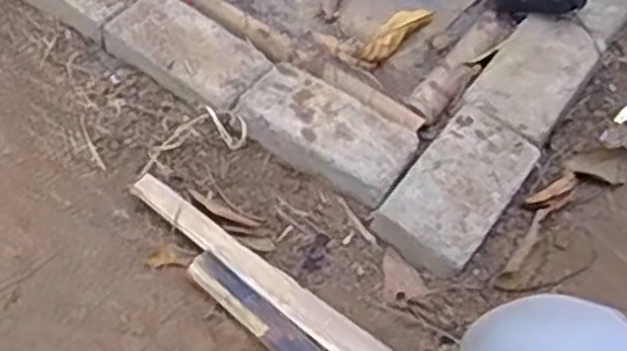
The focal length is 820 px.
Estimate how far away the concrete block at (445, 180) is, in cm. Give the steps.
Edges: (509, 127), (404, 257)
True size ≈ 19.4 cm
Size in pixels = √((509 - 404)² + (257 - 127)²) = 167 px
Distance from the camera = focal length · true size / size in pixels = 820 · 19.4 / 167 = 95.3 cm
